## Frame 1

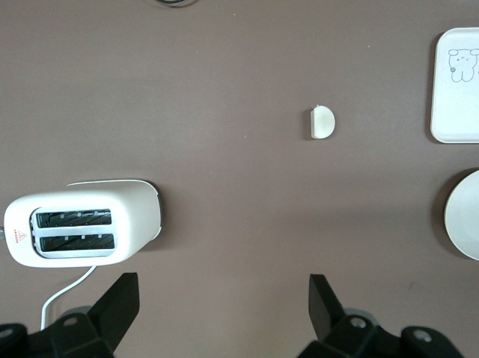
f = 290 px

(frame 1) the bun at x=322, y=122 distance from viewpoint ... 56.4 cm.
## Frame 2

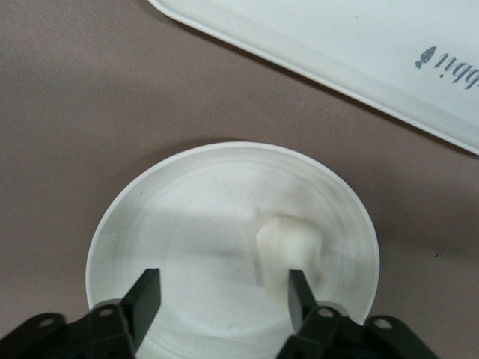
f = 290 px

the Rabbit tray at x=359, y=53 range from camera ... 18.3 cm.
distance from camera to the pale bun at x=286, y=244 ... 20.3 cm.
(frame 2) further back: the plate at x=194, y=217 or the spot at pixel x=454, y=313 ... The spot at pixel x=454, y=313.
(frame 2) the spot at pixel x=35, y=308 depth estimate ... 21.1 cm.
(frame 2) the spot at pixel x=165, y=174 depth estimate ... 18.2 cm.
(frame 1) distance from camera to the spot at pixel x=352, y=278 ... 62.9 cm.
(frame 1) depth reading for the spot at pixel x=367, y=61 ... 58.0 cm.
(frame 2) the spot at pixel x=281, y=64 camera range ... 18.0 cm.
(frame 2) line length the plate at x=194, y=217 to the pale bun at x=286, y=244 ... 6.6 cm.
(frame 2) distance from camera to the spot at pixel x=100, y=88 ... 17.7 cm.
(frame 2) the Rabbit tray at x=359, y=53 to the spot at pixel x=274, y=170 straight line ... 9.2 cm.
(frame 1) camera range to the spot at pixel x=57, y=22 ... 59.3 cm.
